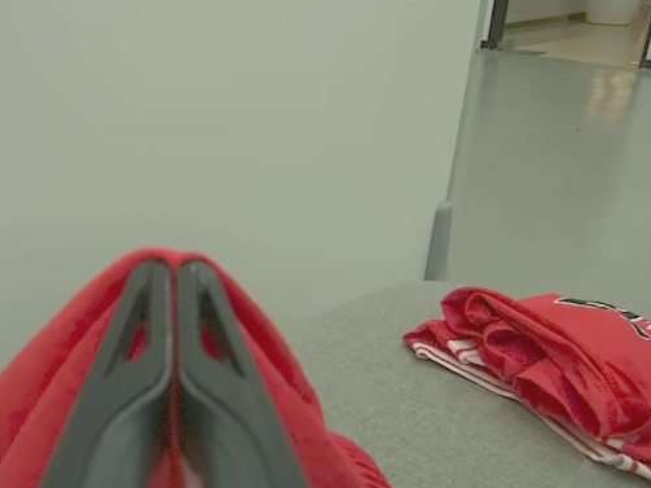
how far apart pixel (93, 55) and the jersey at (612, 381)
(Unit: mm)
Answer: Roughly 491 millimetres in a straight line.
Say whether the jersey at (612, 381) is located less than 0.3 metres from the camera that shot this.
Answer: no
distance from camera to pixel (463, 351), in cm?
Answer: That's 51.3 centimetres.
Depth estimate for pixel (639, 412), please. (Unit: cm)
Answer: Its depth is about 44.7 centimetres.
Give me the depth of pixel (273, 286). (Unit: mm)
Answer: I'd estimate 909 millimetres.
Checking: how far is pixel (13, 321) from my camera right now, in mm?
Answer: Its depth is about 593 millimetres.
